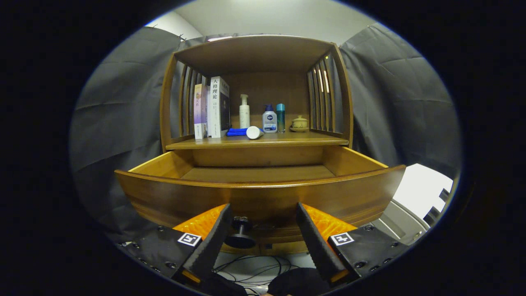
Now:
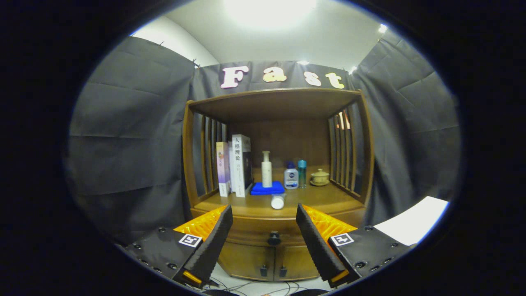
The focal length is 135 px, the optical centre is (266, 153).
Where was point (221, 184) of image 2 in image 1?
[196, 125]
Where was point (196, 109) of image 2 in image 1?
[179, 57]
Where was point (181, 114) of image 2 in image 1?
[163, 79]
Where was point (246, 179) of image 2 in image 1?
[222, 121]
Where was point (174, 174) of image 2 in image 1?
[153, 134]
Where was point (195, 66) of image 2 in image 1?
[181, 40]
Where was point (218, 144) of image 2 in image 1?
[196, 86]
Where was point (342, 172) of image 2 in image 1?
[322, 116]
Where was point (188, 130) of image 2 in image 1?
[170, 71]
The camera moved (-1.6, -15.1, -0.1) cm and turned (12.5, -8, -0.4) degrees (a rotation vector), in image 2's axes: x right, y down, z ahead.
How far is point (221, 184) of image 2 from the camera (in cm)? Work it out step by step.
Same point in image 1: (196, 125)
Lens distortion: too large to triangulate
Estimated depth ≈ 48.3 cm
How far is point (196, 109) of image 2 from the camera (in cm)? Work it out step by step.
Same point in image 1: (179, 57)
Lens distortion: too large to triangulate
Estimated depth ≈ 41.0 cm
